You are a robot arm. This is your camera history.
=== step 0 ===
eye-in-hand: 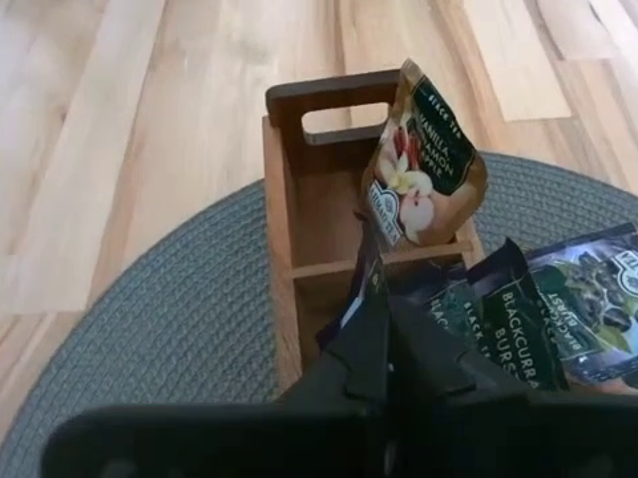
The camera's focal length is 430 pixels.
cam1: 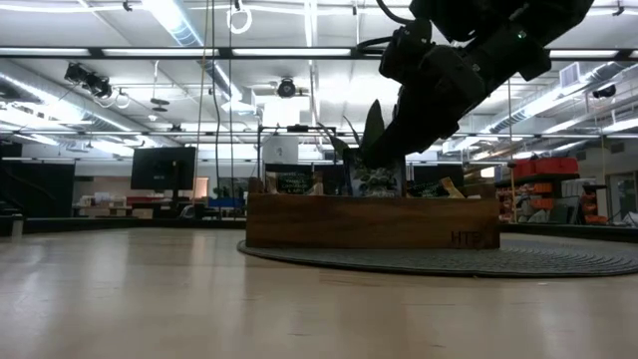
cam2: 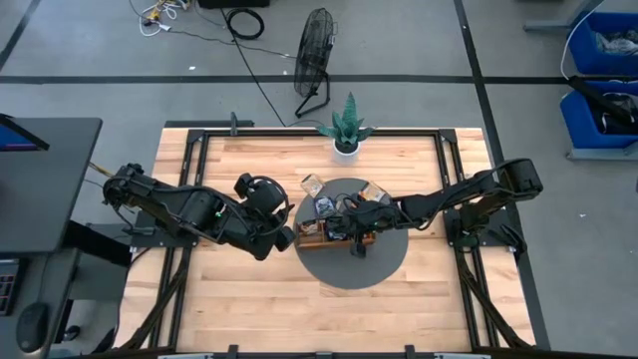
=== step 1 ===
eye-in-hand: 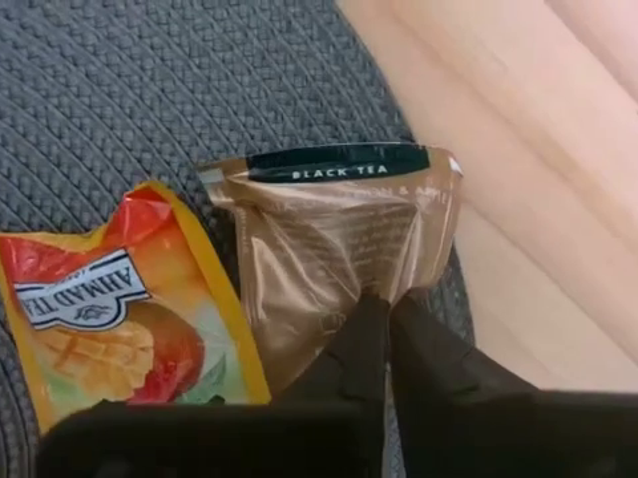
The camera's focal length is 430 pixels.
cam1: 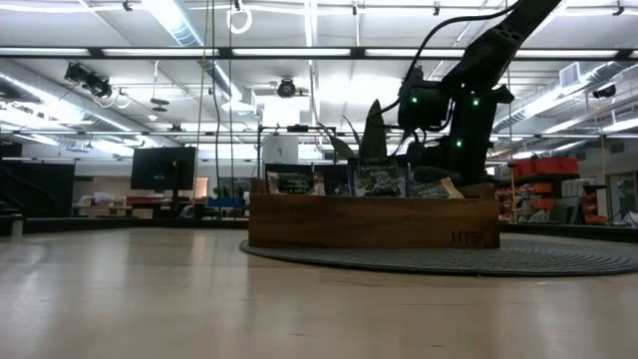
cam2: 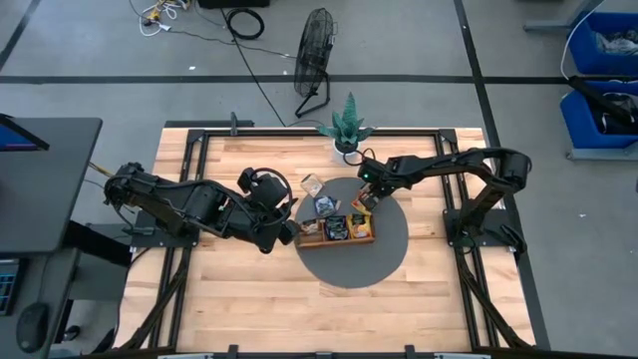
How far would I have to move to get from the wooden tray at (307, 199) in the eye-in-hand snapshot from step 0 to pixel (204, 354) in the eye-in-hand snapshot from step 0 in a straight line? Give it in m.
0.089 m
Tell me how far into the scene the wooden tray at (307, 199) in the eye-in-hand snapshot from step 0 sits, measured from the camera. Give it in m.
0.223 m
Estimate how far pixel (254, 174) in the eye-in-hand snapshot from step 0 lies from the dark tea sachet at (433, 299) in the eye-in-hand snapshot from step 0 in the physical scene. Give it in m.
0.137 m
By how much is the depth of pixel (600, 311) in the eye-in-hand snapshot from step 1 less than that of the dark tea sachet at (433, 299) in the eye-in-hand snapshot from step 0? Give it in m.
0.036 m
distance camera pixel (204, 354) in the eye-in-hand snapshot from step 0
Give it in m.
0.196 m
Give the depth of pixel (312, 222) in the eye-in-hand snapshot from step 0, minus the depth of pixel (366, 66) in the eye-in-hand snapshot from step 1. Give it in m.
0.109 m
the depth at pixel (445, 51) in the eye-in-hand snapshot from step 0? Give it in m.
0.291 m
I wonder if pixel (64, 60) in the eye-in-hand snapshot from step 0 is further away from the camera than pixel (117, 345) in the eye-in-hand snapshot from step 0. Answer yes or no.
yes
